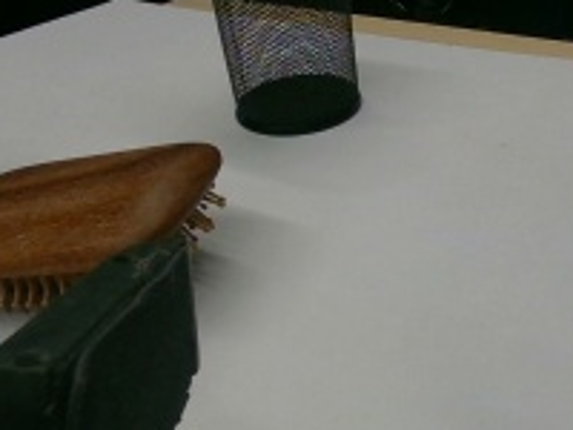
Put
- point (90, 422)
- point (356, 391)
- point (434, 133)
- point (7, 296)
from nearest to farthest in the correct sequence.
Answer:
point (90, 422) < point (356, 391) < point (7, 296) < point (434, 133)

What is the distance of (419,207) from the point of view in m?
0.30

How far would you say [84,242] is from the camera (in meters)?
0.25

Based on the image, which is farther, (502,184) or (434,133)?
(434,133)

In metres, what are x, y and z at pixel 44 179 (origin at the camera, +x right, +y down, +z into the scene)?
(-0.100, -0.015, 0.284)

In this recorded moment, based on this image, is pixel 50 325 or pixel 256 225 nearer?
pixel 50 325

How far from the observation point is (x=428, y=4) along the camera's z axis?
1974 mm

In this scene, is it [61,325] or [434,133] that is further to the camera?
[434,133]

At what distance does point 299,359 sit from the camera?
0.769 ft

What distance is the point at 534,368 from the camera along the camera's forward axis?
20.9 cm

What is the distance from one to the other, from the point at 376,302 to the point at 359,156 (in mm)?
123

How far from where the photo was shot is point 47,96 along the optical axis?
0.49m

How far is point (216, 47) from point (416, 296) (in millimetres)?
356

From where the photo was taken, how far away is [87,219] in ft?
0.83

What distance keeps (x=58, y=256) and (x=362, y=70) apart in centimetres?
28.2

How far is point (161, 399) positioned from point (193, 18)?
57.3 centimetres

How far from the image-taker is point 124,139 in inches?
16.41

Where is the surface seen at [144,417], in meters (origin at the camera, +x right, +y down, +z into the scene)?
(-0.017, 0.025, 0.081)

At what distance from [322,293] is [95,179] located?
0.338 feet

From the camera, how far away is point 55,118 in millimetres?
459

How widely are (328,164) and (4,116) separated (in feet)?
0.83

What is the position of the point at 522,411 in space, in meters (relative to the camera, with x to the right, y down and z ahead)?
(0.078, 0.066, 0.196)

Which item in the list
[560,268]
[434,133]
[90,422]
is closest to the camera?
[90,422]
